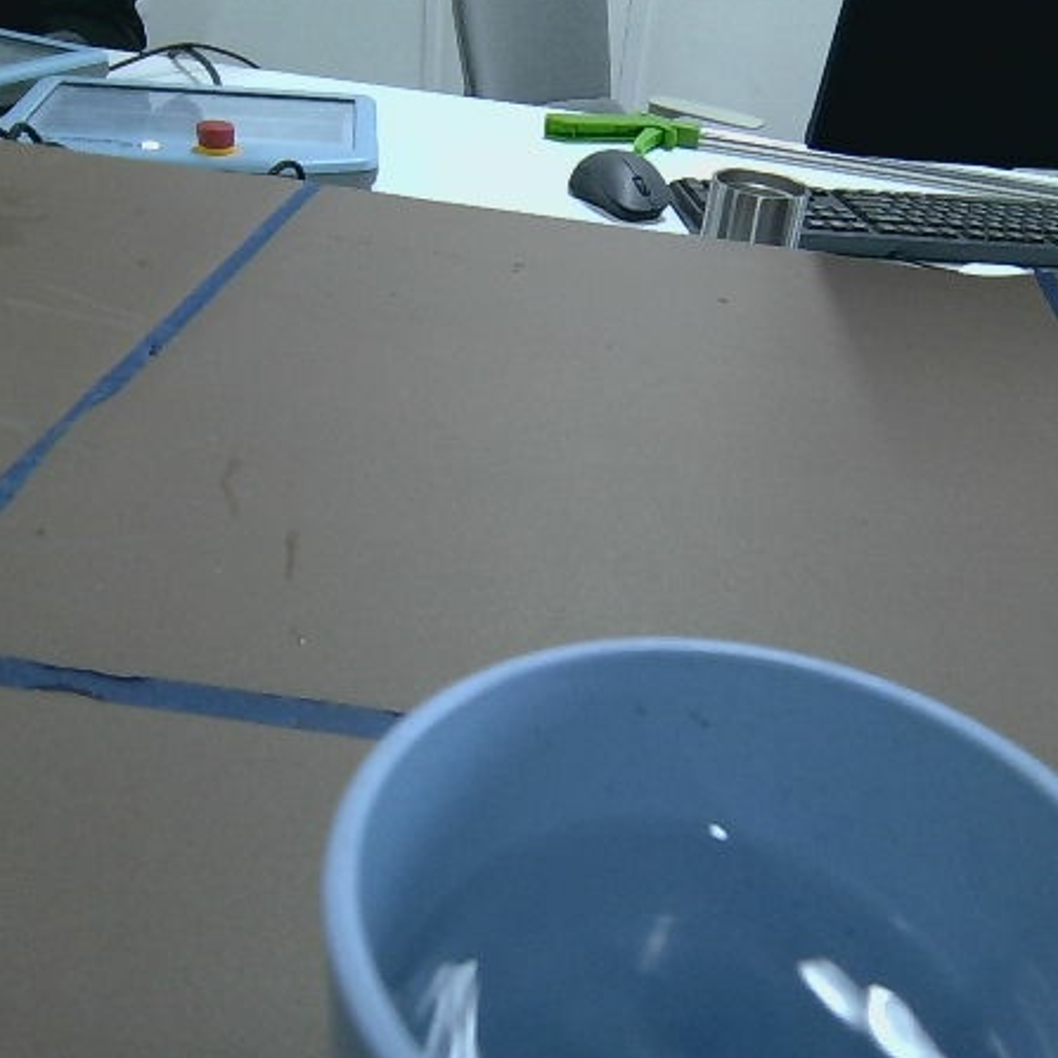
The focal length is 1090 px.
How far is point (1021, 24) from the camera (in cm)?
61.5
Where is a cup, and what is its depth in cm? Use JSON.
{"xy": [751, 204], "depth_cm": 61.9}
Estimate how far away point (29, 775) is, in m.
0.243
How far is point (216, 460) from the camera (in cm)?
36.1
